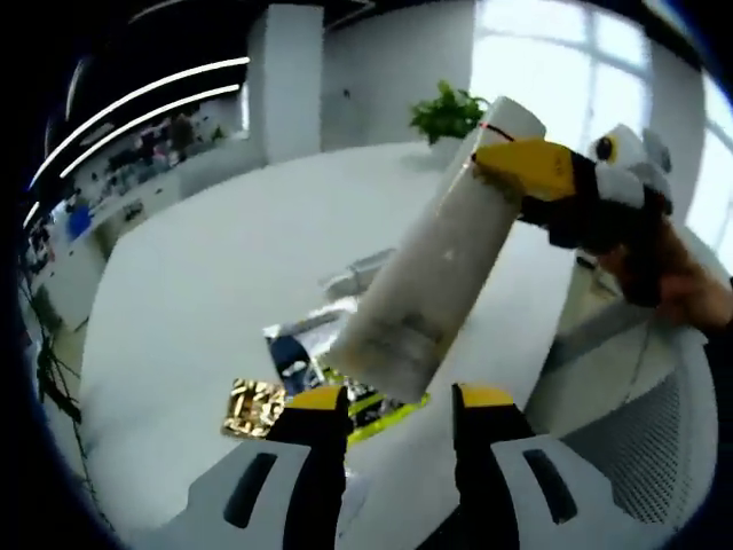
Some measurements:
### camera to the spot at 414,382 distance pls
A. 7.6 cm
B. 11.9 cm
B. 11.9 cm

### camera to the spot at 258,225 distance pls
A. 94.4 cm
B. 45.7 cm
B. 45.7 cm

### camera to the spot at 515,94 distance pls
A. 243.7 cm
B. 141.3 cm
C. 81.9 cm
B. 141.3 cm

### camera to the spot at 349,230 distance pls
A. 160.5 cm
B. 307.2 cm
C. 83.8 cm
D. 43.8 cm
D. 43.8 cm

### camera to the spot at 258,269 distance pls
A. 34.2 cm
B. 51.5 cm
A. 34.2 cm

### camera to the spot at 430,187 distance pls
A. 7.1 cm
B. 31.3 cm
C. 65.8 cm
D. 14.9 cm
C. 65.8 cm

